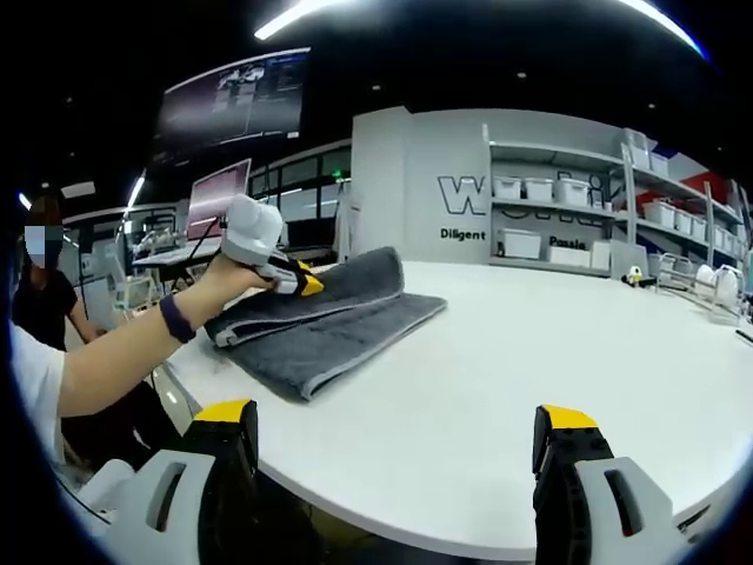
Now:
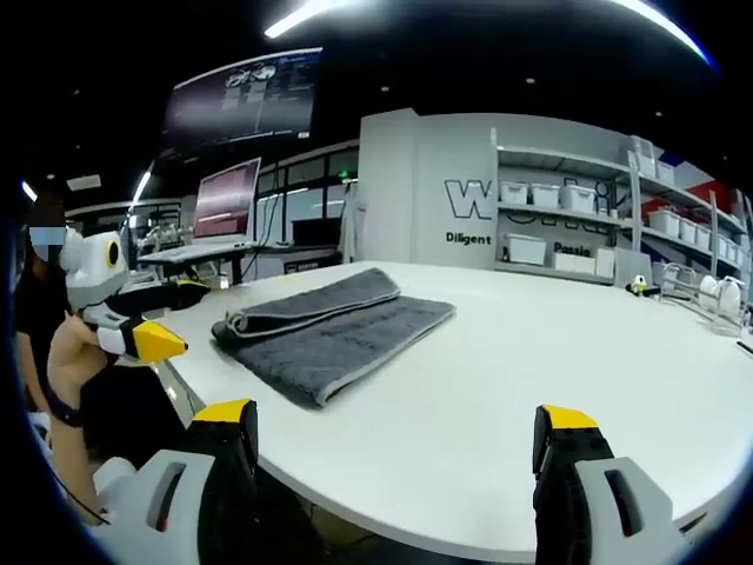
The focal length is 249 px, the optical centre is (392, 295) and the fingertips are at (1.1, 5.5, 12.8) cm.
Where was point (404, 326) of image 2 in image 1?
[394, 320]
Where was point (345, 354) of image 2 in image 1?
[332, 349]
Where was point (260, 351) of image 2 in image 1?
[250, 347]
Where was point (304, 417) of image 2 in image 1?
[291, 411]
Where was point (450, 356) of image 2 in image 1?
[440, 348]
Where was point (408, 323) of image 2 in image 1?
[399, 317]
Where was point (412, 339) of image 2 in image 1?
[402, 332]
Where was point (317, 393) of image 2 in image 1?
[302, 386]
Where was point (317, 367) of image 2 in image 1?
[303, 361]
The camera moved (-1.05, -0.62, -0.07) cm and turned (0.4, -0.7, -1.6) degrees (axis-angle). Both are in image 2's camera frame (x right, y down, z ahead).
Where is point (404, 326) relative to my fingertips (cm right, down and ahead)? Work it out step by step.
Same point in image 1: (394, 320)
Lens distortion: small
With the camera's turn undone = (394, 320) rotated by (-0.4, 0.7, 1.6) degrees = (396, 322)
Disparity in x = 396 − 404 = -8 px, too small to triangulate
Depth ≈ 35.5 cm
Right of the camera = (x − centre x) × depth ÷ focal length = (404 − 392) × 35.5 ÷ 249 = 1.7 cm
Down from the camera = (y − centre y) × depth ÷ focal length = (326 − 295) × 35.5 ÷ 249 = 4.4 cm
From the fingertips = (right, down, depth) − fingertips = (1.7, 4.4, 35.5) − (1.1, 5.5, 12.8) = (0.6, -1.1, 22.7) cm
Between the fingers? no
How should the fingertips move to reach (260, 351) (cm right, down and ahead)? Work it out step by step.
Same point in image 1: (250, 347)
Lens distortion: too large to triangulate
Depth ≈ 25.3 cm
Right of the camera ≈ -15.2 cm
Down from the camera ≈ 6.5 cm
From the fingertips = (right, down, depth) − fingertips = (-15.2, 6.5, 25.3) − (1.1, 5.5, 12.8) = (-16.3, 1.0, 12.5) cm
Between the fingers? no
